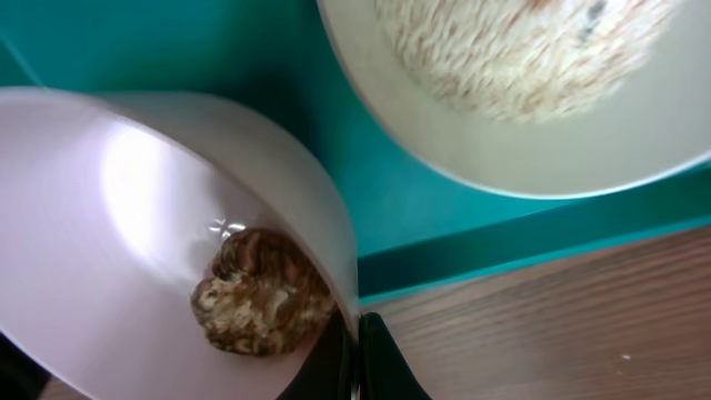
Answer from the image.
- What's the depth of the spot at (x=614, y=85) in this frame? Tell me briefly.
- Roughly 10.5 cm.
- Who is nearer to the camera, the spot at (x=363, y=317) or the spot at (x=171, y=186)? Tell me briefly.
- The spot at (x=363, y=317) is closer to the camera.
- camera to the spot at (x=447, y=210) distance pls
Tell me briefly.
- It's 15.2 cm away.
- Could you estimate how far the spot at (x=253, y=329) is from the camera? Tell me briefly.
- Looks like 13.0 cm.
- Where along the depth axis is the spot at (x=99, y=55), counting from the camera? Tell me briefly.
- About 12.3 cm.
- Determine the distance from the spot at (x=363, y=317) to the spot at (x=253, y=329). Tell me briefly.
- Looks like 6.0 cm.
